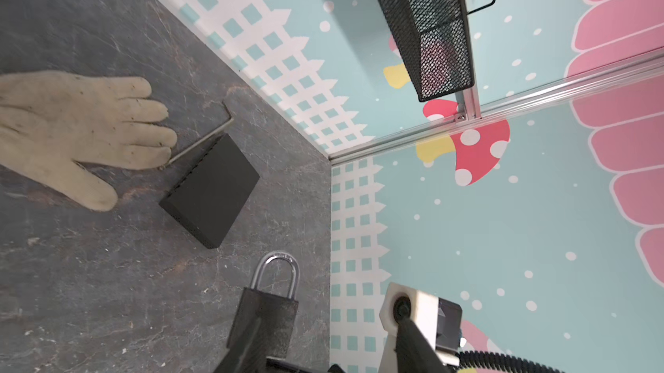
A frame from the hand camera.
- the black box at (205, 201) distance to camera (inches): 16
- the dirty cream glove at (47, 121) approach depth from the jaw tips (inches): 9
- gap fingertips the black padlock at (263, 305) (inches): 2
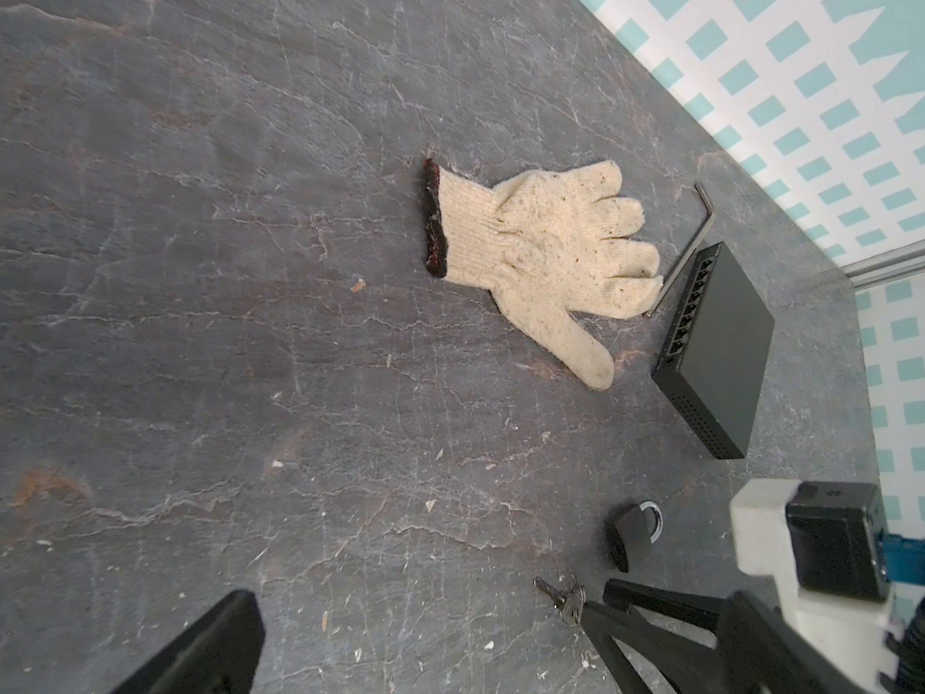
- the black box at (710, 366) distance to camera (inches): 15
